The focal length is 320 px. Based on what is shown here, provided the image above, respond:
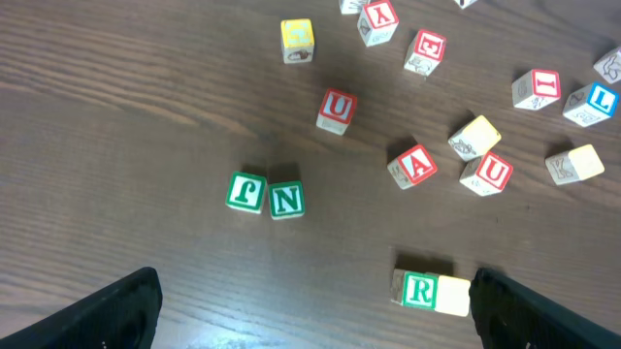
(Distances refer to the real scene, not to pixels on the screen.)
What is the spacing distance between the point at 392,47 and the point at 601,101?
0.223 metres

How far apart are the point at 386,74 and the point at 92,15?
0.317m

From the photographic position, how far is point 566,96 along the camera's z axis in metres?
0.358

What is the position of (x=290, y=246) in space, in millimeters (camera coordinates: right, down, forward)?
(-21, 68, 297)

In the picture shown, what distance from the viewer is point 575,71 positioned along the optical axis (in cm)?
36.7

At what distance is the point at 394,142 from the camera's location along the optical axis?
12.88 inches

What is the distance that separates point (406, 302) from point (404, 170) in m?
0.117

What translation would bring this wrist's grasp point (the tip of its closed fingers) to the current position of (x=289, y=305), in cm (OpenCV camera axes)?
(-2.0, 8.5, 19.0)

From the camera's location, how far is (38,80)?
308 mm

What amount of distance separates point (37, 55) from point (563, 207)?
1.845 feet

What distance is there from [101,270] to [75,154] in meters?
0.113

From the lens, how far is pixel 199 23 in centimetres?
33.7

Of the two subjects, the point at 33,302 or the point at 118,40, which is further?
the point at 118,40

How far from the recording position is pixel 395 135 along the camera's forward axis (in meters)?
0.329

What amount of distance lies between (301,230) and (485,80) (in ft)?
0.870

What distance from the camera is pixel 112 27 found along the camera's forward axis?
1.071 ft

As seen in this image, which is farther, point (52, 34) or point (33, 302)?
point (52, 34)

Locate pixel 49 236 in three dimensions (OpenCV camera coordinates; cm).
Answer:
(-23.5, 5.5, 27.9)

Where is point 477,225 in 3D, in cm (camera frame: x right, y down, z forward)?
(16.7, 5.1, 31.7)

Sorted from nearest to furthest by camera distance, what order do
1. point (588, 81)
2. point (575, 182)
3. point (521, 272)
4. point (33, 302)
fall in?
point (33, 302) → point (521, 272) → point (575, 182) → point (588, 81)

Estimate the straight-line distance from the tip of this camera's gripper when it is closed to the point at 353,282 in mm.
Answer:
214

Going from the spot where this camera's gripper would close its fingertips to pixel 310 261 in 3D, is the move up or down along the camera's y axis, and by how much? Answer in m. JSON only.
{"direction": "down", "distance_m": 0.047}

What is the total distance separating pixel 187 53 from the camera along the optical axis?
1.076ft

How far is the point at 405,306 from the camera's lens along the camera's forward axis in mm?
294

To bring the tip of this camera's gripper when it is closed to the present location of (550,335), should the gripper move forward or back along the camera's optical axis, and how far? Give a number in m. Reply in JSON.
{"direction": "back", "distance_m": 0.033}

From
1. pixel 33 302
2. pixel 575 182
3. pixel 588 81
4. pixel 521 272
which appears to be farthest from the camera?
pixel 588 81
